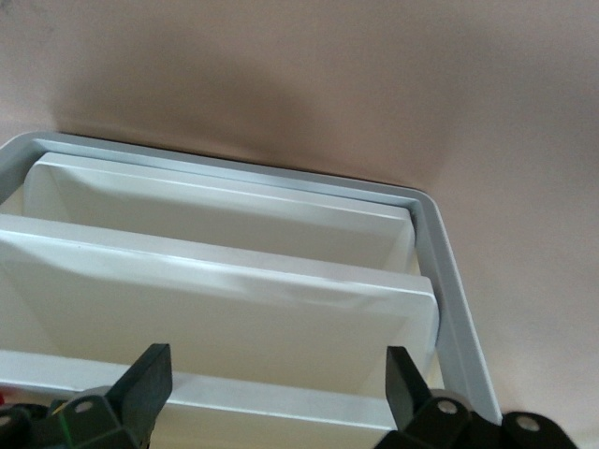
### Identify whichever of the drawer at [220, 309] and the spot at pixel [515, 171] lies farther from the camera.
the spot at pixel [515, 171]

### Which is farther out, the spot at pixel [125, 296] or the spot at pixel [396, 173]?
the spot at pixel [396, 173]

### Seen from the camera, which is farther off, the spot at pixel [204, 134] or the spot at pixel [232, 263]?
the spot at pixel [204, 134]

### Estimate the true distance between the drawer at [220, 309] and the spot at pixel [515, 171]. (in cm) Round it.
approximately 21 centimetres

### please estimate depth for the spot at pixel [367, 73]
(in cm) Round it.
approximately 20 centimetres

